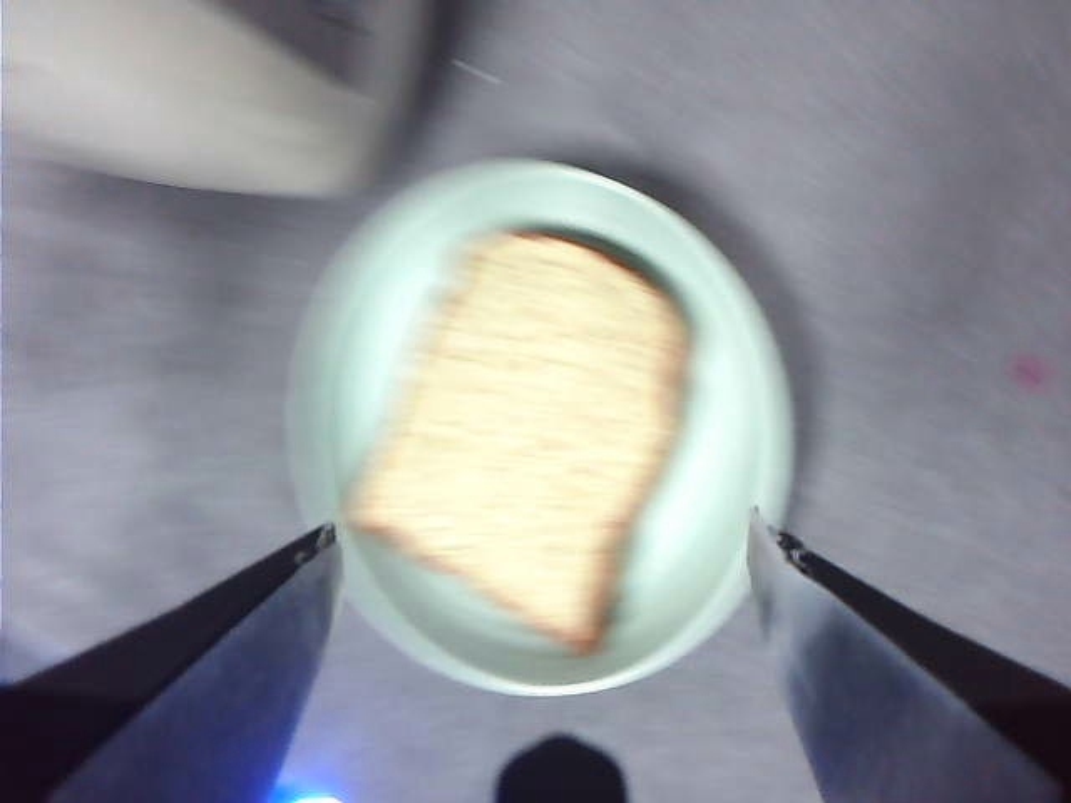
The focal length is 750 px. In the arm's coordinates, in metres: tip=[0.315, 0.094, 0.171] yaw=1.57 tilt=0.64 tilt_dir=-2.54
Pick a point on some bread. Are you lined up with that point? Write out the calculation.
Bread: at (511, 472)
Spot straight below the gripper: (709, 529)
Gap right in the picture ≈ -0.074 m
Gap up in the picture ≈ 0.020 m
Picture right, in the arm's axes = (cos(yaw), sin(yaw)) = (cos(1.57), sin(1.57)) = (0.001, 1.000)
Picture up, in the arm's axes = (-sin(yaw), cos(yaw)) = (-1.000, 0.001)
Move = gap right × picture right + gap up × picture up = -0.074 × (0.001, 1.000) + 0.020 × (-1.000, 0.001) = (-0.020, -0.074) m
Target = tip + move = (0.315, 0.094) + (-0.020, -0.074) = (0.295, 0.020) m
Distance to move = √((-0.020)² + (-0.074)²) = 0.077 m
Lined up (within 0.02 m)? 0.077 ≥ 0.02, so no
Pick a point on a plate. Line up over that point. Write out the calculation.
Plate: at (332, 427)
Spot straight below the gripper: (709, 529)
Gap right in the picture ≈ -0.161 m
Gap up in the picture ≈ 0.040 m
Picture right, in the arm's axes = (cos(yaw), sin(yaw)) = (cos(1.57), sin(1.57)) = (0.001, 1.000)
Picture up, in the arm's axes = (-sin(yaw), cos(yaw)) = (-1.000, 0.001)
Move = gap right × picture right + gap up × picture up = -0.161 × (0.001, 1.000) + 0.040 × (-1.000, 0.001) = (-0.040, -0.161) m
Target = tip + move = (0.315, 0.094) + (-0.040, -0.161) = (0.275, -0.067) m
Distance to move = √((-0.040)² + (-0.161)²) = 0.166 m
Lined up already (within 0.02 m)? 0.166 ≥ 0.02, so no
